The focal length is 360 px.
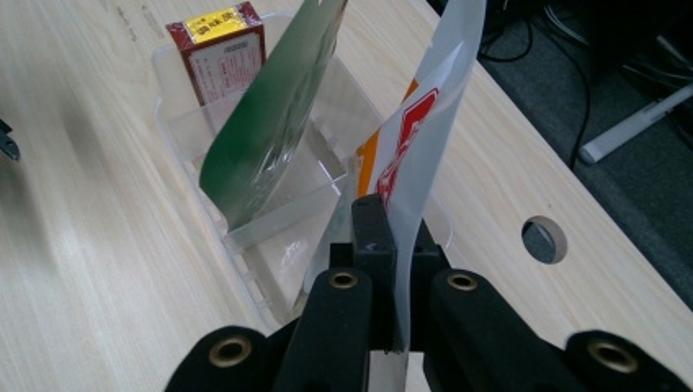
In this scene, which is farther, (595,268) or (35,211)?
(595,268)

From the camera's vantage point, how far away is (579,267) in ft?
1.145

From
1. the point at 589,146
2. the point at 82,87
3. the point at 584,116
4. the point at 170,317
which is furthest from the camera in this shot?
the point at 584,116

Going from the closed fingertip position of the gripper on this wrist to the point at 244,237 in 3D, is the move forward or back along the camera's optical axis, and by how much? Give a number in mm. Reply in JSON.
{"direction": "forward", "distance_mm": 160}

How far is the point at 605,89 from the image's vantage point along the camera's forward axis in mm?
1435

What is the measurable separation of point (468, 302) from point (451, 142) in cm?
33.9

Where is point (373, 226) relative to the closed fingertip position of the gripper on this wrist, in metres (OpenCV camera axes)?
(-0.002, 0.001, -0.022)

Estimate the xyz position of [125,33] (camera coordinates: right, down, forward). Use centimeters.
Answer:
(-23.3, -17.2, 37.1)

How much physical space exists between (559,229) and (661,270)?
1.160m

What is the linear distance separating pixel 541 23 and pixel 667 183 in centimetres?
81.3

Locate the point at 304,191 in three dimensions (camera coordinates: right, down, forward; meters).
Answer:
(-0.039, -0.004, 0.335)

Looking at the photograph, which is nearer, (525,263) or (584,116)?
(525,263)

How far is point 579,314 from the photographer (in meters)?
0.331

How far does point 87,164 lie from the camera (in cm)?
31.5

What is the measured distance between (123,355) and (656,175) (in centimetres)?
168.3

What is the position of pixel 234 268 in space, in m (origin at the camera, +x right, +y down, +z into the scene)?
(-0.094, 0.061, 0.299)

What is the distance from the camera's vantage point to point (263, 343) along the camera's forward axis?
2.29 inches

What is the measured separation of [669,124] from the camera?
4.612 feet

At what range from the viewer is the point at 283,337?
65 mm

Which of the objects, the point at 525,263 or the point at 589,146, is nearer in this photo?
the point at 525,263

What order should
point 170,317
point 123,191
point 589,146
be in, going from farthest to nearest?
point 589,146 → point 123,191 → point 170,317

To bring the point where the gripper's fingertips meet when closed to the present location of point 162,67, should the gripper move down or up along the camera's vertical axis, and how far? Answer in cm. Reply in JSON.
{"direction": "up", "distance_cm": 10.5}

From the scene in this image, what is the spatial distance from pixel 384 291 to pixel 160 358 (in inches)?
10.26

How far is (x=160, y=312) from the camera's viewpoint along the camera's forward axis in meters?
0.279

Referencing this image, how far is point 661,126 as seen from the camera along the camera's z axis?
1397 millimetres

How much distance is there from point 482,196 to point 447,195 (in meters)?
0.039

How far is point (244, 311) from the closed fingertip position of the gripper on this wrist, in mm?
217
